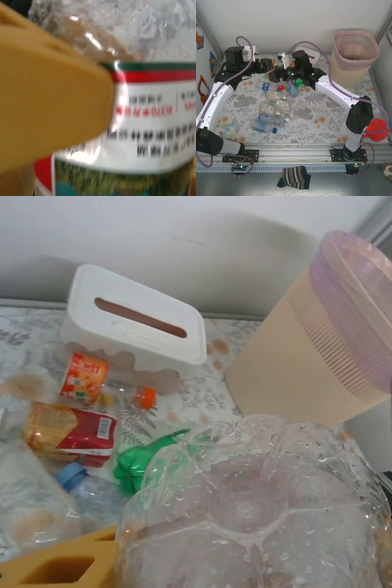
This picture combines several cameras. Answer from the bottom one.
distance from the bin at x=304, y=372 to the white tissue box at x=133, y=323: 0.249 m.
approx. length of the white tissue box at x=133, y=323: 0.191 m.
